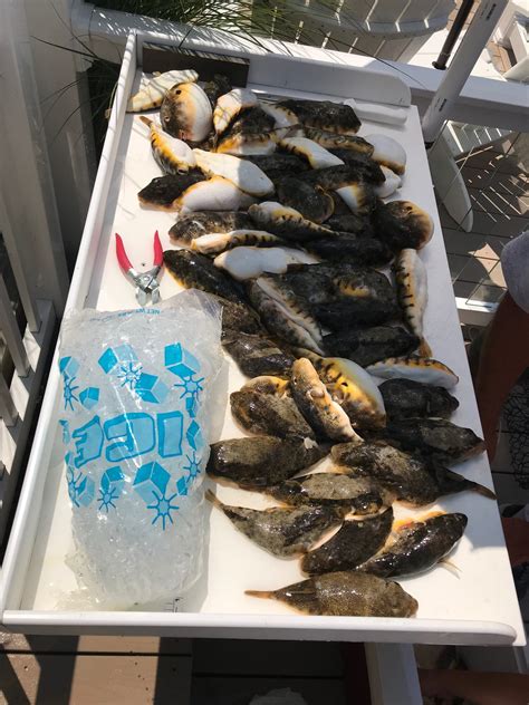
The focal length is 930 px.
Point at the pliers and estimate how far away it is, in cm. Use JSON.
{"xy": [142, 278], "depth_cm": 157.2}
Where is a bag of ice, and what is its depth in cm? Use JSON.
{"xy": [140, 445], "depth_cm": 130.0}
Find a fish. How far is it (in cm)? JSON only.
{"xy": [344, 596], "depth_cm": 132.8}
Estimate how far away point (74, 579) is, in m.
1.298
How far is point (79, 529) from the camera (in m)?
1.289
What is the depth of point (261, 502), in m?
1.395
